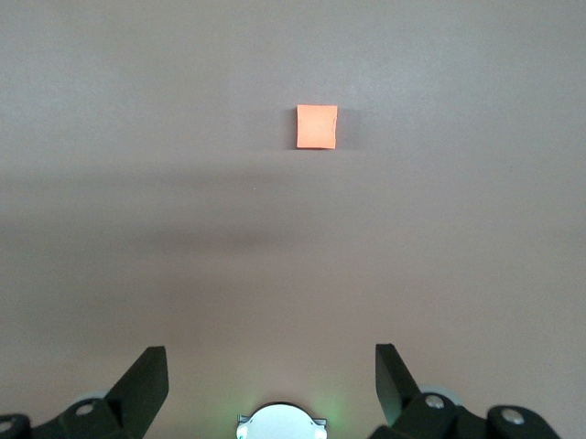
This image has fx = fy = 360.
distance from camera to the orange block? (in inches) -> 21.2 in
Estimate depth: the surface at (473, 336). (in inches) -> 26.1 in
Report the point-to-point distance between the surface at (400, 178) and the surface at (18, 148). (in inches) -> 25.8 in
